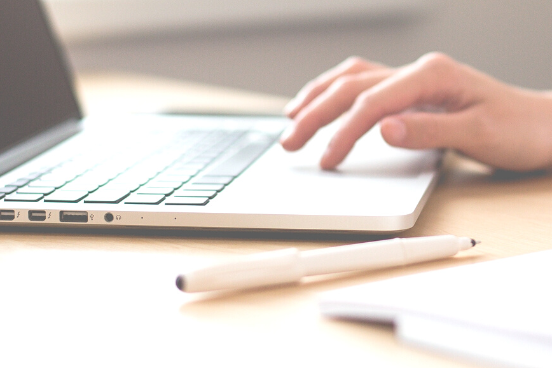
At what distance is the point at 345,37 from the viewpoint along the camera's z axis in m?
1.64

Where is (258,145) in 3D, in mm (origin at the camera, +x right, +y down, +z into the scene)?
(-13, -29, 829)

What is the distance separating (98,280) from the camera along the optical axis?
1.83ft

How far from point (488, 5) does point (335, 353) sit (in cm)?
137

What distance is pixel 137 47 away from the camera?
4.87ft

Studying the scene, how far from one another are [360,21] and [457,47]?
18 cm

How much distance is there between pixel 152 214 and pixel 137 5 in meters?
0.85

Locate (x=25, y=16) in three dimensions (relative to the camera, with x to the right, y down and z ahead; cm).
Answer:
(-20, -14, 92)

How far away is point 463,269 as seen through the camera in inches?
19.5

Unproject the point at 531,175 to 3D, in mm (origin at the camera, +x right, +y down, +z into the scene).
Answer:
(183, -6, 801)

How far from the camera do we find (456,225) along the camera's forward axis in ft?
2.14

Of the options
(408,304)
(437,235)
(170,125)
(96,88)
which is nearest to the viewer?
(408,304)

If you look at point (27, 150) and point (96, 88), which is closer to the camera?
point (27, 150)

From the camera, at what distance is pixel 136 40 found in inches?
58.2

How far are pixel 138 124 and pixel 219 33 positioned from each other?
0.63 metres

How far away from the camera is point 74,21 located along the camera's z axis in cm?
140

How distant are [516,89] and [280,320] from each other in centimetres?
38

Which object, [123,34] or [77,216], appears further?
[123,34]

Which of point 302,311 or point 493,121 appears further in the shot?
point 493,121

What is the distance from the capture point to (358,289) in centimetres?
48

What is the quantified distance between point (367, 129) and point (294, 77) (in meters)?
0.87

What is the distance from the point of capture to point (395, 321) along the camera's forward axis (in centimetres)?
45

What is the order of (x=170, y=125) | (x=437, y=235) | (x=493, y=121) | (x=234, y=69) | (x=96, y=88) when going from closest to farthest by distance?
(x=437, y=235)
(x=493, y=121)
(x=170, y=125)
(x=96, y=88)
(x=234, y=69)
